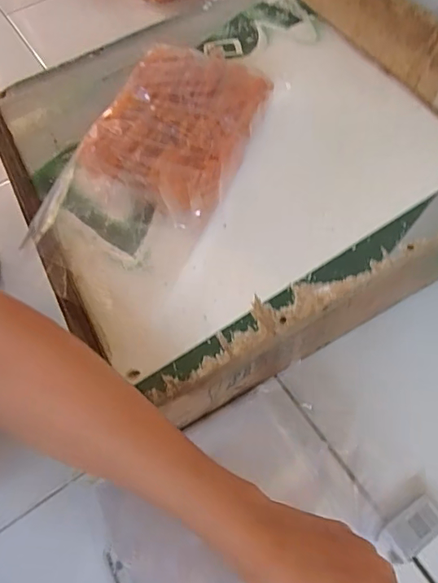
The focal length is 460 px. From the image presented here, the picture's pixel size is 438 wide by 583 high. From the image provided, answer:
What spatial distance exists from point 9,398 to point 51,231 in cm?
19.6

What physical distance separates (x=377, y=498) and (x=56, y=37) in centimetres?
112.8

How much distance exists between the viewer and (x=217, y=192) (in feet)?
1.259

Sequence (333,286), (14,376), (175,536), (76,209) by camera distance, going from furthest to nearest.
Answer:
(175,536), (76,209), (333,286), (14,376)

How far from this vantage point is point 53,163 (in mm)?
441

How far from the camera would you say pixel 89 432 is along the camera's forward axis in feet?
0.904

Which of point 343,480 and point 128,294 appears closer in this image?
point 128,294

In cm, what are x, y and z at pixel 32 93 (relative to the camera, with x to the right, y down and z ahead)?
(-21.4, -22.8, 48.6)

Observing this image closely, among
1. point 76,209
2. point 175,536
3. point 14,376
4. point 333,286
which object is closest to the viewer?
point 14,376

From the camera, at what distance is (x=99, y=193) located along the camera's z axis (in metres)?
0.423

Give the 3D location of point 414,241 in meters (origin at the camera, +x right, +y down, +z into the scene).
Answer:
(0.160, -0.045, 0.394)

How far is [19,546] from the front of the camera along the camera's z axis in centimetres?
46.8

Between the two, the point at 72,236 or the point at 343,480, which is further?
the point at 343,480

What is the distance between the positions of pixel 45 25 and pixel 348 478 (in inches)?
44.11

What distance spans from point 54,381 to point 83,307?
13.3 centimetres

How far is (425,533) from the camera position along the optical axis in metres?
0.471

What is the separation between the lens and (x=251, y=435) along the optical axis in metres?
0.490

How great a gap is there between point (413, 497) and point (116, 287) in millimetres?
338

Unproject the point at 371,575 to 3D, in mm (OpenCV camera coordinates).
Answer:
(85, 157, 310)

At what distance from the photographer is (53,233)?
1.367ft

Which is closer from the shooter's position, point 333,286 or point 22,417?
point 22,417

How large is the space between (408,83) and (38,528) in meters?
0.566

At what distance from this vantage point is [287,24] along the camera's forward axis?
0.508m
